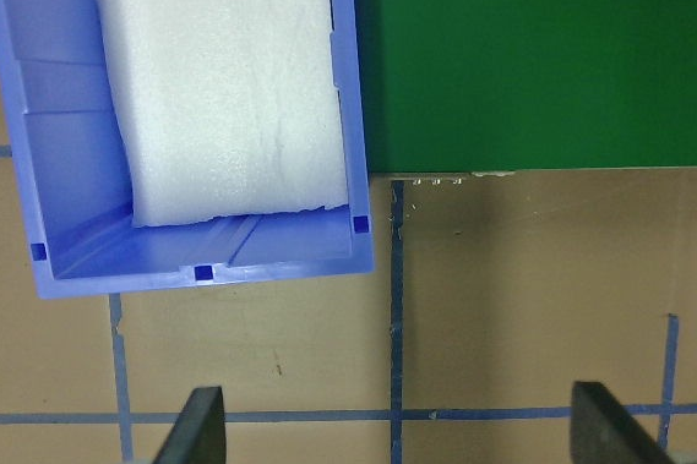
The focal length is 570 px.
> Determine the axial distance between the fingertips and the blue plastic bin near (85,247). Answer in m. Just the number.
0.21
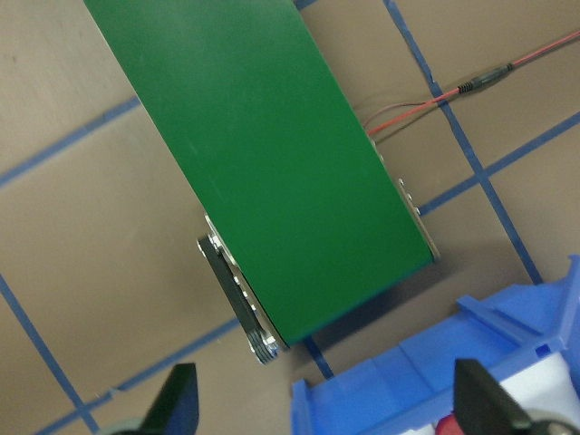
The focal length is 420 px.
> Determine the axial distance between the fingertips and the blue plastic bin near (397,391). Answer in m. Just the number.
0.18
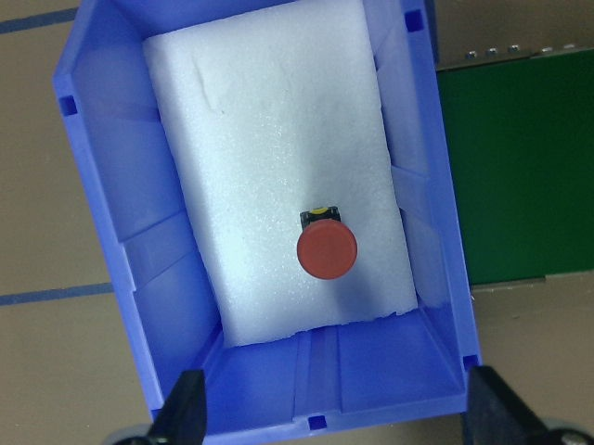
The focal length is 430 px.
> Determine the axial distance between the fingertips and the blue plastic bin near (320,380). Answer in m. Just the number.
0.12
